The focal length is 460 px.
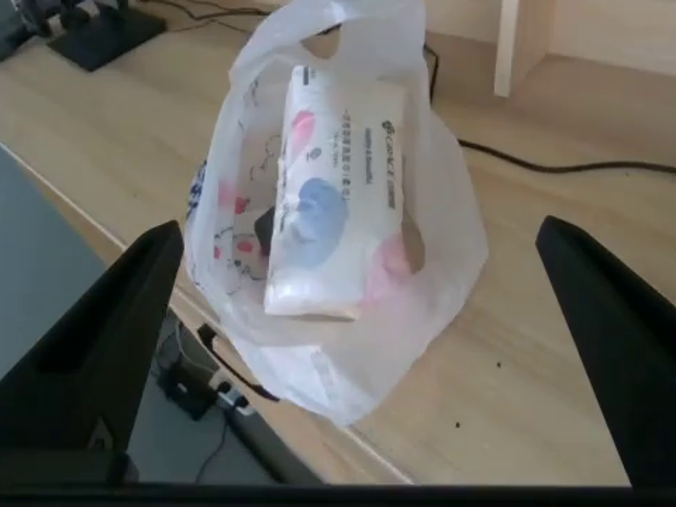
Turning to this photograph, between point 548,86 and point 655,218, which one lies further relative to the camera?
point 548,86

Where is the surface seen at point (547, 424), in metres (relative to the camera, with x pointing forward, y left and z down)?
(0.307, -0.139, 0.114)

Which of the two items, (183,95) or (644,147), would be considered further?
(183,95)

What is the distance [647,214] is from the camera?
16.36 inches

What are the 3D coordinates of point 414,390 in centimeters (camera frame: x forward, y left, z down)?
(33.4, -5.5, 9.9)

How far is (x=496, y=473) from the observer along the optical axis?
29.2 centimetres

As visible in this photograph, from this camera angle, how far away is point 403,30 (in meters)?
0.431

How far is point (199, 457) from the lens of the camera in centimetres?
119.9

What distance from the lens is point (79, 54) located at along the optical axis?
2.530 ft

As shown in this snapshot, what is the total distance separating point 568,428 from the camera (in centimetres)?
30.4

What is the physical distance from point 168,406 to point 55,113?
90.9 cm

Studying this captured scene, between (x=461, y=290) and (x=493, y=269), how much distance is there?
1.87 inches

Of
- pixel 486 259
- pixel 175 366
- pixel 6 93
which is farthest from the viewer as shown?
pixel 175 366

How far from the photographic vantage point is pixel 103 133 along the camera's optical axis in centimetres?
62.0

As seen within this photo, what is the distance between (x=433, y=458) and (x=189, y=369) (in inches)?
46.64

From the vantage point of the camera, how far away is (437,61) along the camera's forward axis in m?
0.621

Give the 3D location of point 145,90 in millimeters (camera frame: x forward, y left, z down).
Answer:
(686, 291, -246)

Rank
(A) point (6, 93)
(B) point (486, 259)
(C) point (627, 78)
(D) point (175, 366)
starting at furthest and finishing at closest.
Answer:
(D) point (175, 366)
(A) point (6, 93)
(C) point (627, 78)
(B) point (486, 259)

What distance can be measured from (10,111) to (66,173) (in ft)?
0.790

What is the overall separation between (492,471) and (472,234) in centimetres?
17.7

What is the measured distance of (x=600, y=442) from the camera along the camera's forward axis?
0.972 ft

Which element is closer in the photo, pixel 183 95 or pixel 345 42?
pixel 345 42
